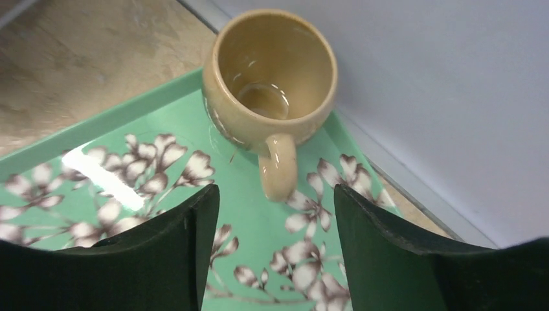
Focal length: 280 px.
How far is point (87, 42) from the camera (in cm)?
25.5
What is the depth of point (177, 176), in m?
0.243
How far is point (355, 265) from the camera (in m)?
0.108
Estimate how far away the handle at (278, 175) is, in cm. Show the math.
True size ≈ 4.7 cm
Edge pixels: (278, 134), (278, 201)
Size in pixels = 201 - 134 = 67 px
Depth = focal length × true size / size in pixels = 280 × 4.7 / 67 = 19.6 cm
